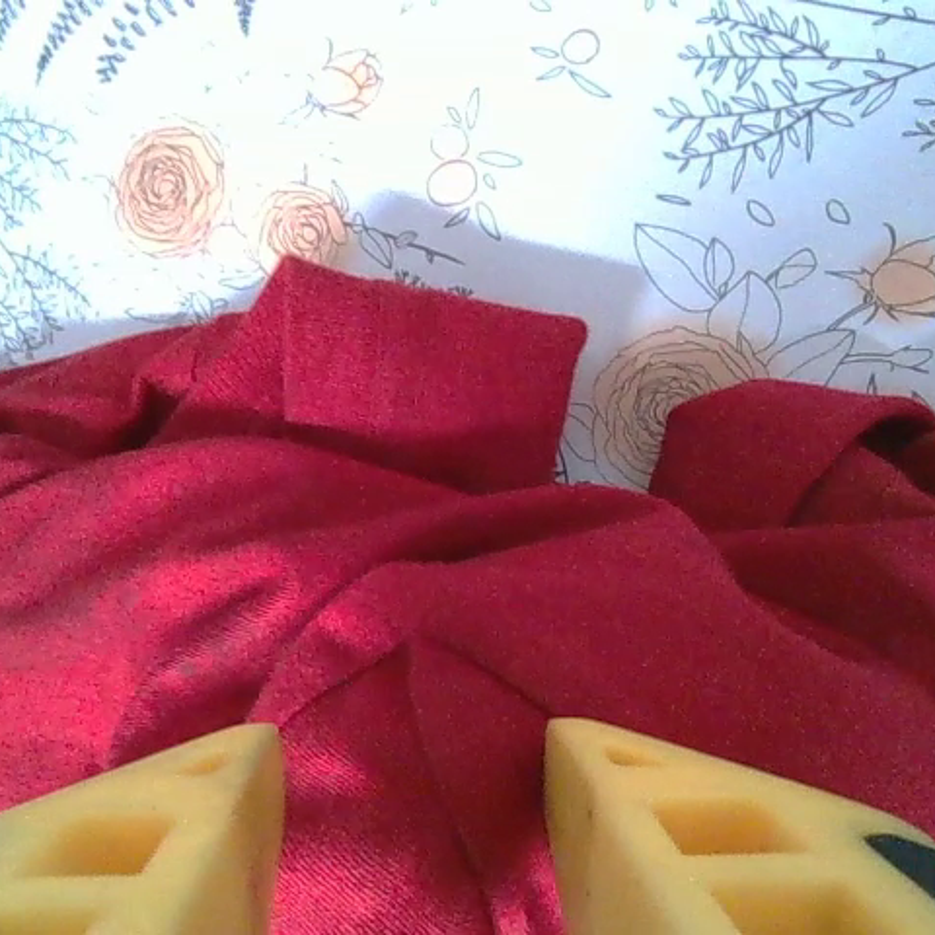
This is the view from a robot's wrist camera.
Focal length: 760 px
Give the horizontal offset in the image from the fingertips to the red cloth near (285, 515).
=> It comes to 24 mm to the left.
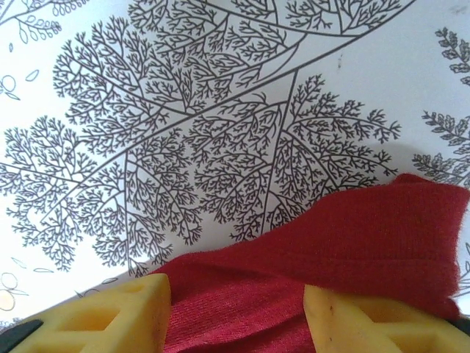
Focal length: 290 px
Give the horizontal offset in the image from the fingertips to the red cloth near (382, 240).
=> It comes to 38 mm to the right.
